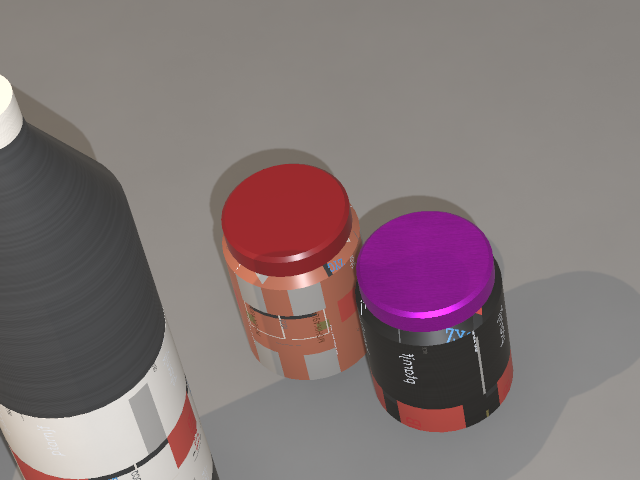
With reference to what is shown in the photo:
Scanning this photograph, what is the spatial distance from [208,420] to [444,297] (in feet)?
0.545

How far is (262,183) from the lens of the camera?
1.047m

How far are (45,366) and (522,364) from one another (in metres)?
0.299

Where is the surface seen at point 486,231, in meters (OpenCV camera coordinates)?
(0.091, -0.005, 1.139)

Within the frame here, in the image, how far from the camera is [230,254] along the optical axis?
104.3 cm

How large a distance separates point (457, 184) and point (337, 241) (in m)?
0.160

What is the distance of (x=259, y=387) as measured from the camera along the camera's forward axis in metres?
1.094

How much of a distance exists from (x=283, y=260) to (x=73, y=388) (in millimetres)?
161

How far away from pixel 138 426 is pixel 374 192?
0.940ft

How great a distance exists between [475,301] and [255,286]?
11.4 centimetres

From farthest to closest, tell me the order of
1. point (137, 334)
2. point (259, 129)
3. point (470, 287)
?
point (259, 129) > point (470, 287) > point (137, 334)

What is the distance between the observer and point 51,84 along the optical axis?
1.261 metres

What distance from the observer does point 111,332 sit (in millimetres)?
879

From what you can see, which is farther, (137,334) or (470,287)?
(470,287)

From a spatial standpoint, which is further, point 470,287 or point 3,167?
point 470,287

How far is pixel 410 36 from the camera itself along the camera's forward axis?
124.3cm

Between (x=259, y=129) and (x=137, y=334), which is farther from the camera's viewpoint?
(x=259, y=129)

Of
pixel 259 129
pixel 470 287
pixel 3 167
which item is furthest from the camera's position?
pixel 259 129

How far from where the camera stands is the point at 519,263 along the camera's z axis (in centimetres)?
112.2

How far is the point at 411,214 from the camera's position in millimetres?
1024

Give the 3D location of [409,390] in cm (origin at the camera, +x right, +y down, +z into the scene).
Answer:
(4.4, 7.4, 103.0)

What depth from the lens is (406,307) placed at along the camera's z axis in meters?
0.988

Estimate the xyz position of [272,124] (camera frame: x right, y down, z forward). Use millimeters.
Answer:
(-28, -67, 1214)
